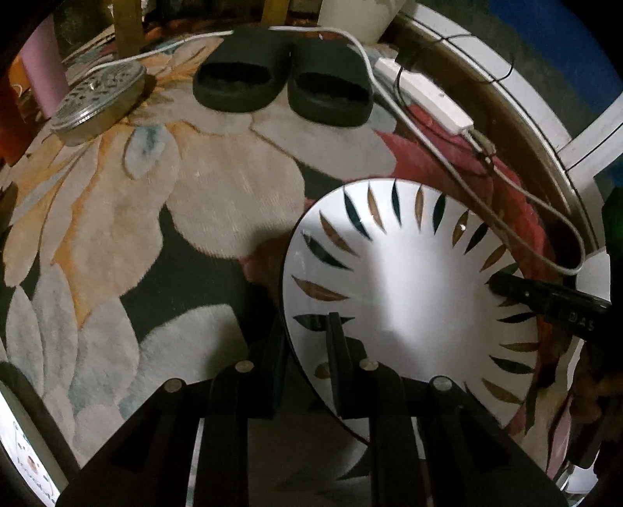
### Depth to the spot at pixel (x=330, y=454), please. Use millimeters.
About 122 mm

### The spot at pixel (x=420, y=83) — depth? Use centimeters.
About 28.2 cm

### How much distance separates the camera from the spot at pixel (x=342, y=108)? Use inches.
About 7.9 in

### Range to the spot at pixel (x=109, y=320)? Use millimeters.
About 116 mm

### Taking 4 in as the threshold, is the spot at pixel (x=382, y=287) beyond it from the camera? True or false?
True

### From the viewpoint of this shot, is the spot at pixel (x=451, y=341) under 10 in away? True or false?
True

